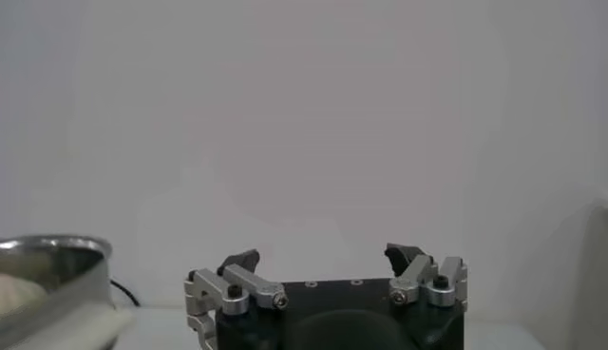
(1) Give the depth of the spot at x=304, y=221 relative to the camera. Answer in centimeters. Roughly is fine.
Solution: I'd estimate 57 centimeters.
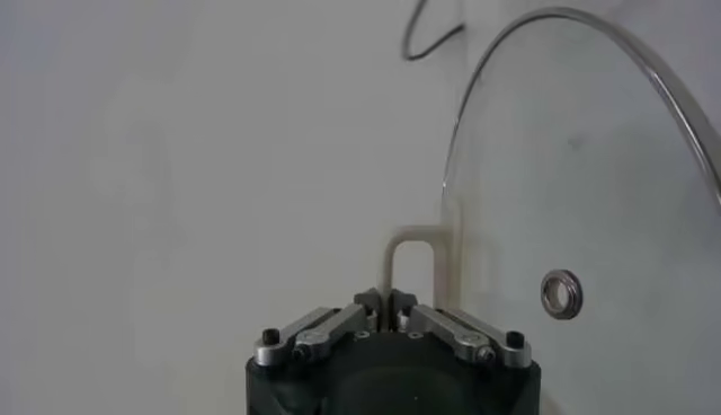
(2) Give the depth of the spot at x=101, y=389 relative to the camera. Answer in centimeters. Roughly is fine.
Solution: I'd estimate 55 centimeters.
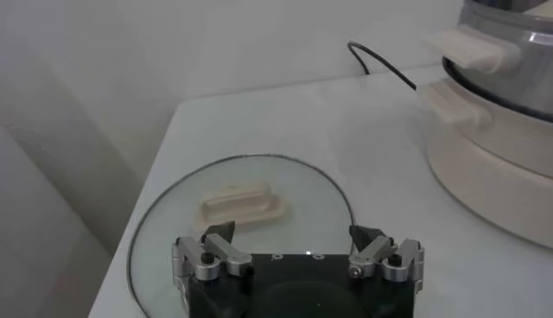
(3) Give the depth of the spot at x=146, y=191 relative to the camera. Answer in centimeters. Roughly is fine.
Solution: I'd estimate 42 centimeters.
